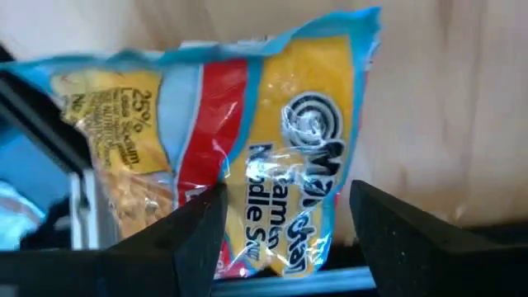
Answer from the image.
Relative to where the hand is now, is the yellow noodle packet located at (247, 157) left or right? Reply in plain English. Pretty sure it's left.
